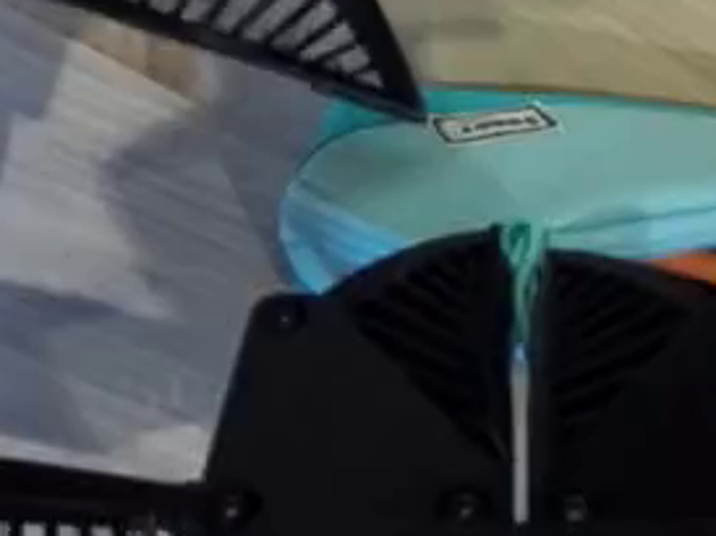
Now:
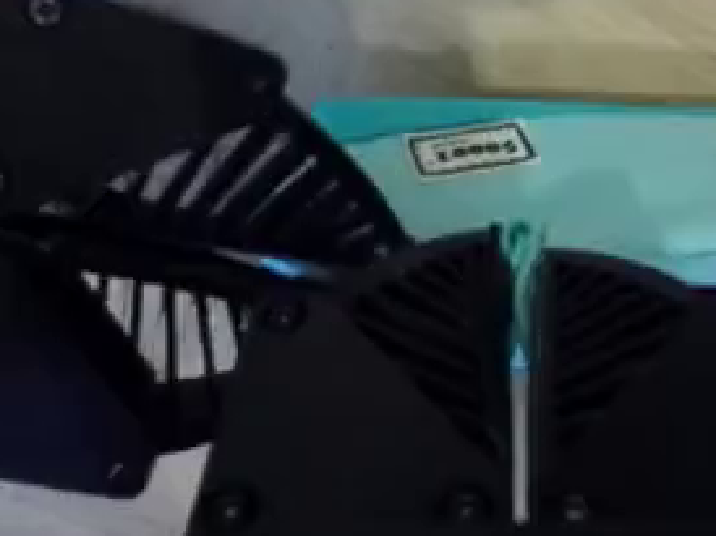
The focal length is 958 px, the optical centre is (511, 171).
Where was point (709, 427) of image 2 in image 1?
on the gripper
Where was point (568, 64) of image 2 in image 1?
[562, 78]
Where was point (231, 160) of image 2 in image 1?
moved
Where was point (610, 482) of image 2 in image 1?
on the gripper
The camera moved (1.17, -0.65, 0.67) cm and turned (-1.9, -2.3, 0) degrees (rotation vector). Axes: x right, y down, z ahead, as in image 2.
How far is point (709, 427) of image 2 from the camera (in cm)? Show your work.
Match in image 1: it moves with the camera, so can't triangulate
Depth ≈ 14.3 cm
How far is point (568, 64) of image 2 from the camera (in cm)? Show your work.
Match in image 1: (562, 78)
Lens distortion: small
With the camera's turn undone = (562, 78) rotated by (1.9, 2.3, 0) degrees = (601, 45)
Shift in x = 601 − 568 = 33 px
Pixels from centre = 601 − 511 = 90 px
Depth = (focal length × move right − pixels from centre × move ahead) ÷ shift = (958 × 1.17 − 90 × 0.67) ÷ 33 = (1120.86 − 60.3) ÷ 33 = 1060.56 ÷ 33 = 32.1 cm
